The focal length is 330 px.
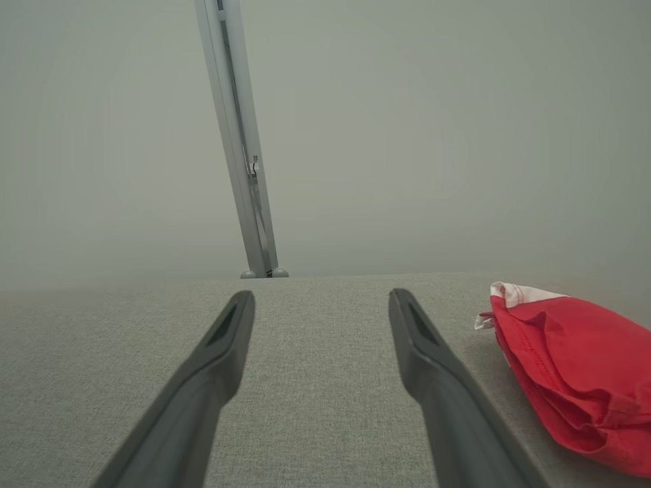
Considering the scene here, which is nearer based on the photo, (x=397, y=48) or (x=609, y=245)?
(x=397, y=48)

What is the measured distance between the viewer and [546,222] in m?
0.700

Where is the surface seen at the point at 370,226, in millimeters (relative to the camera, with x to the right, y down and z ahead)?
(96, -37, 743)

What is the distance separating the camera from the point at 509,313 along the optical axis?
280mm

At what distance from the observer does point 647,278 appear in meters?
0.720

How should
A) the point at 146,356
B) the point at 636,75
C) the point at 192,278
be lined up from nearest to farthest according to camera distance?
the point at 146,356, the point at 636,75, the point at 192,278

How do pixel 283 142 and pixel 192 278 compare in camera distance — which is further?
pixel 192 278

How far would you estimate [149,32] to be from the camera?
2.050ft

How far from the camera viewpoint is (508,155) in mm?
658

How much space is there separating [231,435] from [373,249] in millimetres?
571

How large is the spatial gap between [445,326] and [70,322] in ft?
1.487

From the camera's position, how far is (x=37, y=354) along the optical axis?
0.342 meters

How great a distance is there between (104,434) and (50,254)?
80.5 centimetres

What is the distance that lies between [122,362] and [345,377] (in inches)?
8.84

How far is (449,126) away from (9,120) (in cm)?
91.9

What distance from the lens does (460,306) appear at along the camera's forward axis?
0.391 metres

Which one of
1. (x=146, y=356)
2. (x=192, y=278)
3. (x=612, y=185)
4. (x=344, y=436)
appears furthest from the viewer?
(x=192, y=278)

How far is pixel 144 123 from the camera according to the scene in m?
0.690

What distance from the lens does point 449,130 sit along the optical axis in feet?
2.143

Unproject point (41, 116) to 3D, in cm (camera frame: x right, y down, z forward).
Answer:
(-60.2, -27.1, 69.7)

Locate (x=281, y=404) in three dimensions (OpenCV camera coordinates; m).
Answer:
(-0.036, 0.130, 0.261)

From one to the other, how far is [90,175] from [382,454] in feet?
2.711
